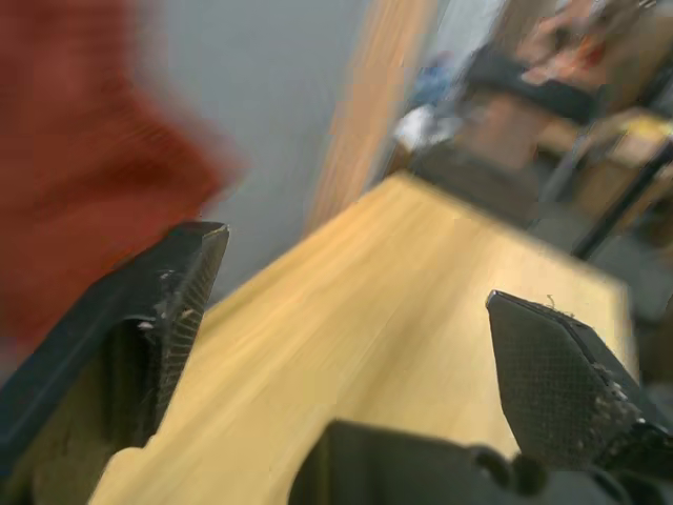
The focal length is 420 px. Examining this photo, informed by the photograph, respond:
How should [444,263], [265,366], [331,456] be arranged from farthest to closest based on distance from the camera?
[444,263], [265,366], [331,456]

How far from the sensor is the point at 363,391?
11.70 inches

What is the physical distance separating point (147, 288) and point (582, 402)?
0.237 feet

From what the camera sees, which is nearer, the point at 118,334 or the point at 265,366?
the point at 118,334

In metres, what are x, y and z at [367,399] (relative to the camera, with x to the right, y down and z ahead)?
(0.022, 0.103, 0.293)

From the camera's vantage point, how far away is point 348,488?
4.0 cm

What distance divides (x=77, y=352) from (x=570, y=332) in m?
0.08

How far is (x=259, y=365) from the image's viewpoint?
0.30 meters

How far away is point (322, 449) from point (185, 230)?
56mm

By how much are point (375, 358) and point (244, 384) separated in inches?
4.03

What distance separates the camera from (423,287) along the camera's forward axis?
1.319ft

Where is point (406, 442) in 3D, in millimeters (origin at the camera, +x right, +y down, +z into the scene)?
(7, 20, 43)

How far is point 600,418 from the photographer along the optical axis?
0.207 feet

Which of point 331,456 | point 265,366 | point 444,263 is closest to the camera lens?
point 331,456

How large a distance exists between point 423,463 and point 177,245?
2.21 inches

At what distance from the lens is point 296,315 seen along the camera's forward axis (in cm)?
34.5

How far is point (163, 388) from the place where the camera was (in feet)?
0.21

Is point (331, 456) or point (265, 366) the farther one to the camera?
point (265, 366)

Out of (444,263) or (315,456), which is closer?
(315,456)

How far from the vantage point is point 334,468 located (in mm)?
40

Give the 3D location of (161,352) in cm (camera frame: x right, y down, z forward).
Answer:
(-2.6, 1.5, 6.1)

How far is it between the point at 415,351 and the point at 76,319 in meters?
0.30

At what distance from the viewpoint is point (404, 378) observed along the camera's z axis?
31.2cm
